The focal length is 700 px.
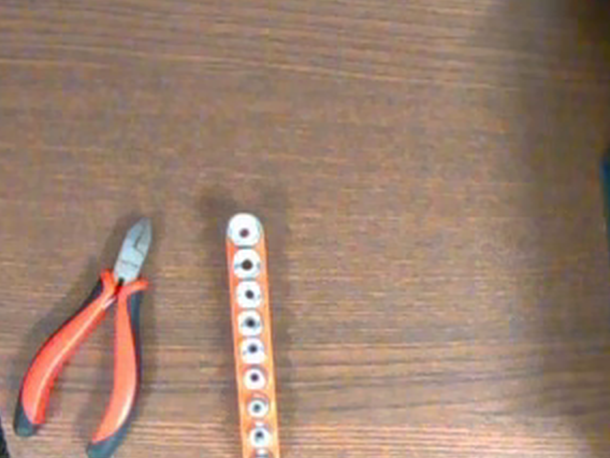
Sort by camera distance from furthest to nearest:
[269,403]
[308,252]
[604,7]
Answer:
[604,7]
[308,252]
[269,403]

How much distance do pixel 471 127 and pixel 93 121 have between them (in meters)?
0.196

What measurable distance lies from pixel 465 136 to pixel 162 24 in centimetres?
17.1

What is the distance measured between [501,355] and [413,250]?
0.068 meters

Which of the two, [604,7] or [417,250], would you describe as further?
[604,7]

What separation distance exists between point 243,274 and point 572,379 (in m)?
0.171

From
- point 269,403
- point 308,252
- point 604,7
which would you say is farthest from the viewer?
point 604,7

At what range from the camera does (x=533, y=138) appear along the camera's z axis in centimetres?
36.6

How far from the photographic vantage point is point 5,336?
0.340 metres

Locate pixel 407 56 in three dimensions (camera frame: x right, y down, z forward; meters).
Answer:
(0.055, -0.093, 0.371)

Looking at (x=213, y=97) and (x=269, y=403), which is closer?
(x=269, y=403)

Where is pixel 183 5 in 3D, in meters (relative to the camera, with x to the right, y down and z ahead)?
(-0.065, -0.120, 0.372)

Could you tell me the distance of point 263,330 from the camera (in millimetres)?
330

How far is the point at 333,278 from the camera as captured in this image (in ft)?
1.147

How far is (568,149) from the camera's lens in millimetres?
365

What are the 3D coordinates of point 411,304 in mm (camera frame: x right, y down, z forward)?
(54, 37, 349)

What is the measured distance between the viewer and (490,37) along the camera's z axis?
375 mm

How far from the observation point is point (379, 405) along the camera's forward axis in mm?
340

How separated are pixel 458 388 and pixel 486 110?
14.5 cm

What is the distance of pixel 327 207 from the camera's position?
1.167 feet

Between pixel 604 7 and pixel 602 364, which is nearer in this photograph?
pixel 602 364

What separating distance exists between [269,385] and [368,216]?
0.097 metres

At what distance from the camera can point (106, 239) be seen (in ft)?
1.147
